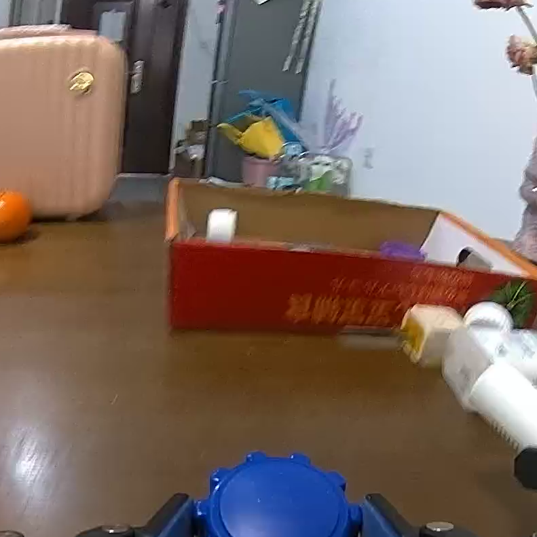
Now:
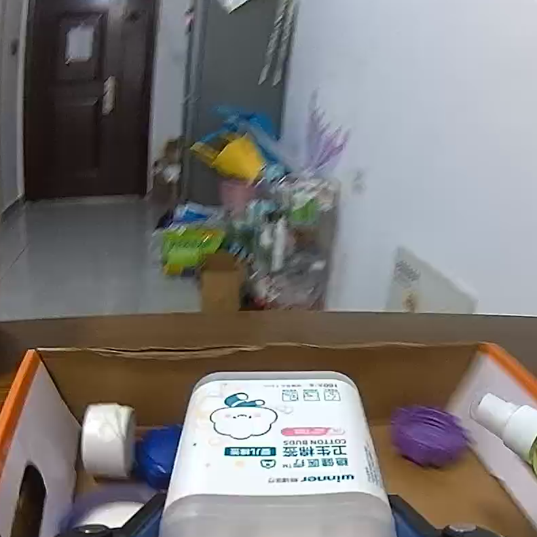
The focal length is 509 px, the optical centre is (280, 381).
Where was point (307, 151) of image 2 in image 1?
[325, 133]
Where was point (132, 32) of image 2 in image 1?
[162, 19]
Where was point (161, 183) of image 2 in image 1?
[185, 160]
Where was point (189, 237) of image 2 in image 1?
hidden
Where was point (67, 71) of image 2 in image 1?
hidden
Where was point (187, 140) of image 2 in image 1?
[213, 120]
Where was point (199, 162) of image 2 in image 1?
[225, 139]
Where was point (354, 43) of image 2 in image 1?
[371, 39]
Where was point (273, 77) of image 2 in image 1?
[296, 65]
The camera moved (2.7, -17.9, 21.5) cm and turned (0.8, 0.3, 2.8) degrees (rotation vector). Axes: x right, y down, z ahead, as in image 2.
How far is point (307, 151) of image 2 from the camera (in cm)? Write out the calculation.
Match in image 1: (325, 133)
Lens distortion: too large to triangulate
Depth ≈ 218.1 cm
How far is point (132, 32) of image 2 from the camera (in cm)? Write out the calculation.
Match in image 1: (162, 19)
Lens distortion: too large to triangulate
Depth ≈ 336.9 cm
